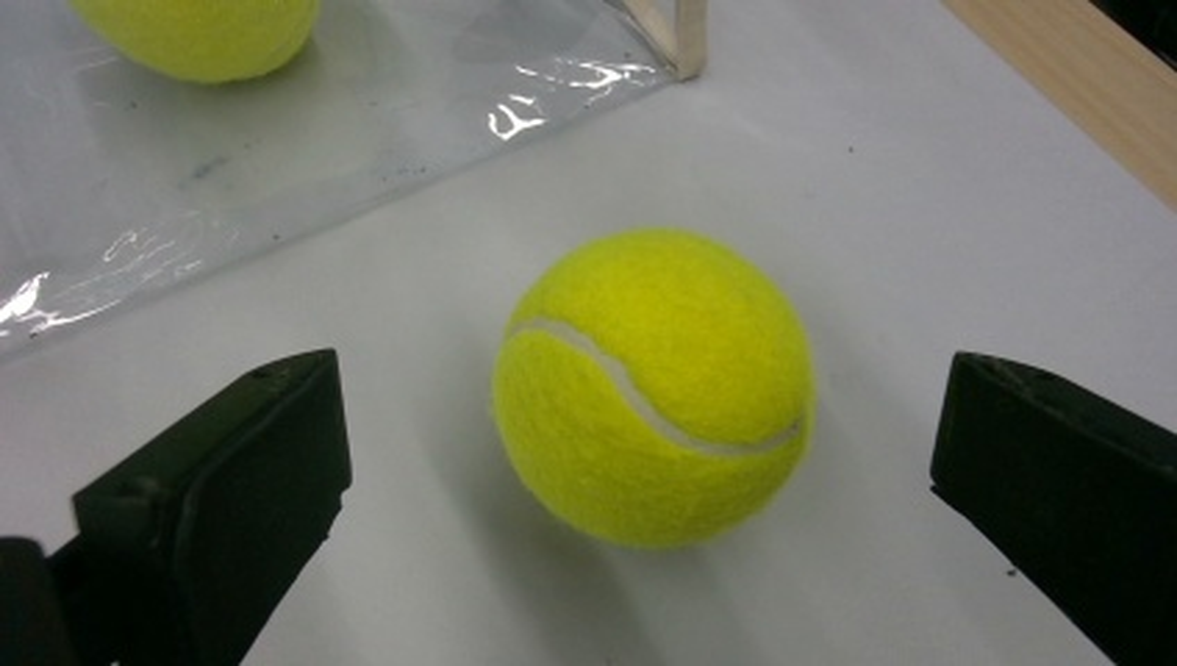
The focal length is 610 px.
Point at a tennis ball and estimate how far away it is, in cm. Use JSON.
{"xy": [656, 395], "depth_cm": 9.9}
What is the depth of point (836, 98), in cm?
21.4
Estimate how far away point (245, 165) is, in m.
0.184
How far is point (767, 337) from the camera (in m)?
0.105
